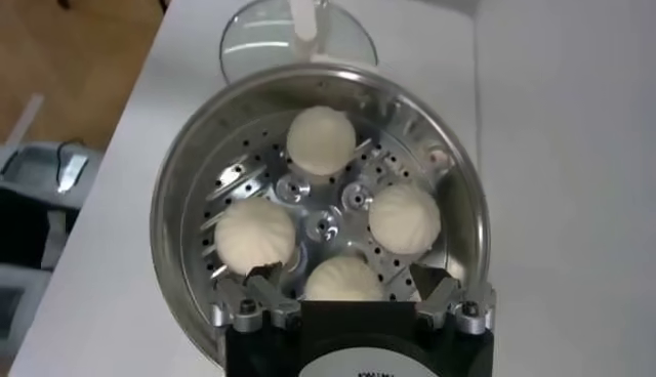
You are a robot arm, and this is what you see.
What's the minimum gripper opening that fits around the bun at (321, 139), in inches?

approximately 2.9 inches

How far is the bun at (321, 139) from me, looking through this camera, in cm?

approximately 34.5 centimetres

